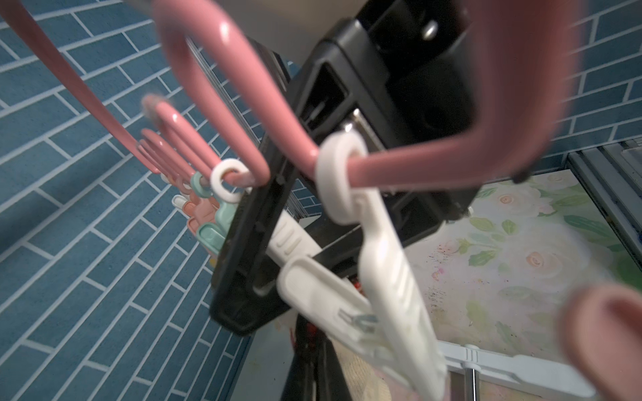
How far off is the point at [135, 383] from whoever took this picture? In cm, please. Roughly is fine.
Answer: It's 39 cm away.
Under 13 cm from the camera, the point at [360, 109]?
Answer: yes
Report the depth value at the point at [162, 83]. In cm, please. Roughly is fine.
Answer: I'd estimate 51 cm.
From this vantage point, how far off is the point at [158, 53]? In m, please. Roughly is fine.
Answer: Its depth is about 0.51 m.
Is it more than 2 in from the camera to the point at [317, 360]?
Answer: yes
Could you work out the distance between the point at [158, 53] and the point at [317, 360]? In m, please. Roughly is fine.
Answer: 0.68 m
